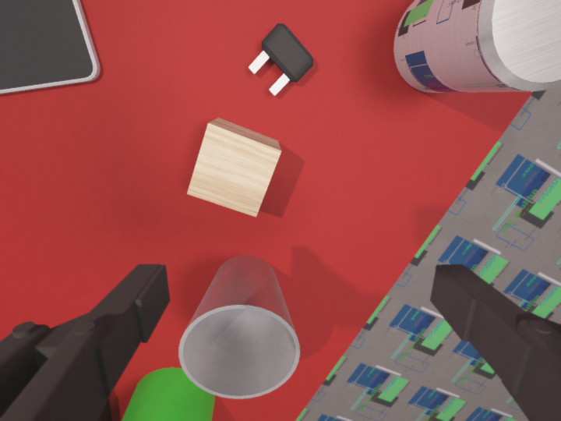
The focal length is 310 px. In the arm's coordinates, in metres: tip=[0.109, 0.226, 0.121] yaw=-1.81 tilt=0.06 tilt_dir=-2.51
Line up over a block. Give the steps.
Block: at (234, 167)
Where the gripper would land: (278, 175)
Error right in the picture ≈ -0.035 m
Error up in the picture ≈ 0.019 m
Picture right, in the arm's axes = (cos(yaw), sin(yaw)) = (cos(-1.81), sin(-1.81)) = (-0.237, -0.972)
Picture up, in the arm's axes = (-sin(yaw), cos(yaw)) = (0.972, -0.237)
Move = error right × picture right + error up × picture up = -0.035 × (-0.237, -0.972) + 0.019 × (0.972, -0.237) = (0.027, 0.030) m
New position = tip + move = (0.109, 0.226) + (0.027, 0.030) = (0.136, 0.256) m
Length of the move = √(0.027² + 0.030²) = 0.040 m
Lined up before the move (within 0.02 m)? 0.040 ≥ 0.02, so no
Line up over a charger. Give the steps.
Charger: at (284, 56)
Where the gripper would land: (278, 175)
Error right in the picture ≈ 0.002 m
Error up in the picture ≈ 0.093 m
Picture right, in the arm's axes = (cos(yaw), sin(yaw)) = (cos(-1.81), sin(-1.81)) = (-0.237, -0.972)
Picture up, in the arm's axes = (-sin(yaw), cos(yaw)) = (0.972, -0.237)
Move = error right × picture right + error up × picture up = 0.002 × (-0.237, -0.972) + 0.093 × (0.972, -0.237) = (0.090, -0.024) m
New position = tip + move = (0.109, 0.226) + (0.090, -0.024) = (0.199, 0.202) m
Length of the move = √(0.090² + (-0.024)²) = 0.093 m
Lined up before the move (within 0.02 m)? 0.093 ≥ 0.02, so no
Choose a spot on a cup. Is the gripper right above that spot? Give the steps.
Cup: at (241, 336)
Where the gripper would land: (278, 175)
Error right in the picture ≈ -0.036 m
Error up in the picture ≈ -0.142 m
Picture right, in the arm's axes = (cos(yaw), sin(yaw)) = (cos(-1.81), sin(-1.81)) = (-0.237, -0.972)
Picture up, in the arm's axes = (-sin(yaw), cos(yaw)) = (0.972, -0.237)
Move = error right × picture right + error up × picture up = -0.036 × (-0.237, -0.972) + (-0.142) × (0.972, -0.237) = (-0.129, 0.069) m
New position = tip + move = (0.109, 0.226) + (-0.129, 0.069) = (-0.020, 0.295) m
Length of the move = √((-0.129)² + 0.069²) = 0.146 m
Lined up (within 0.02 m)? 0.146 ≥ 0.02, so no
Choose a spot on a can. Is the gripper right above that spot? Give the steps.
Can: at (480, 45)
Where the gripper would land: (278, 175)
Error right in the picture ≈ 0.093 m
Error up in the picture ≈ 0.091 m
Picture right, in the arm's axes = (cos(yaw), sin(yaw)) = (cos(-1.81), sin(-1.81)) = (-0.237, -0.972)
Picture up, in the arm's axes = (-sin(yaw), cos(yaw)) = (0.972, -0.237)
Move = error right × picture right + error up × picture up = 0.093 × (-0.237, -0.972) + 0.091 × (0.972, -0.237) = (0.066, -0.112) m
New position = tip + move = (0.109, 0.226) + (0.066, -0.112) = (0.175, 0.114) m
Length of the move = √(0.066² + (-0.112)²) = 0.130 m
Lined up (within 0.02 m)? 0.130 ≥ 0.02, so no
